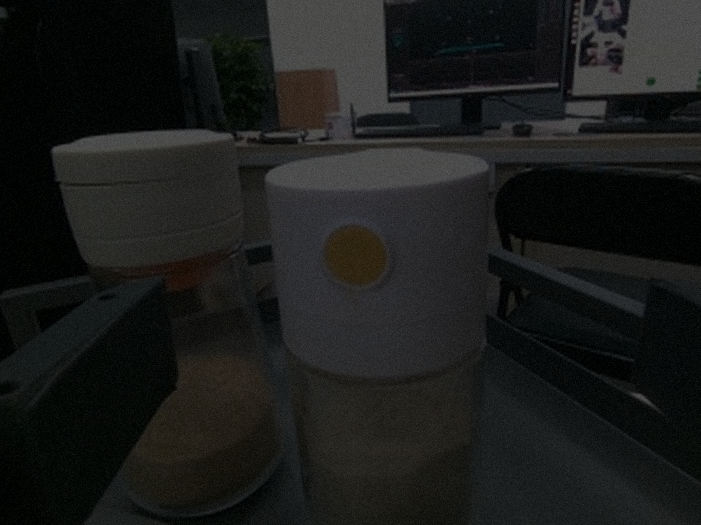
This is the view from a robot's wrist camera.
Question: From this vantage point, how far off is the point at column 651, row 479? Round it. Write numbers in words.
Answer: Twenty-two centimetres

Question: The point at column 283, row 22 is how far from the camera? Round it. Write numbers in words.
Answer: Three hundred thirty-nine centimetres

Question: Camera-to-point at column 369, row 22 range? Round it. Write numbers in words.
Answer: Three hundred eighteen centimetres

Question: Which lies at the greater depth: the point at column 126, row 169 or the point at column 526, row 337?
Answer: The point at column 526, row 337

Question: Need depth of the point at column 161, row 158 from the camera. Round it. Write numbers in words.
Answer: Seventeen centimetres

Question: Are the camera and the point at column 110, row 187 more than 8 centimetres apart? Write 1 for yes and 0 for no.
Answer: 1

